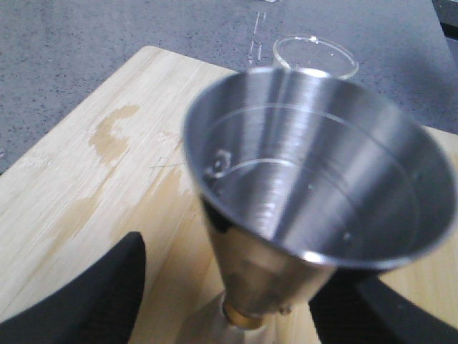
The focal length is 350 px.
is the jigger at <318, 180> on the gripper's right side Yes.
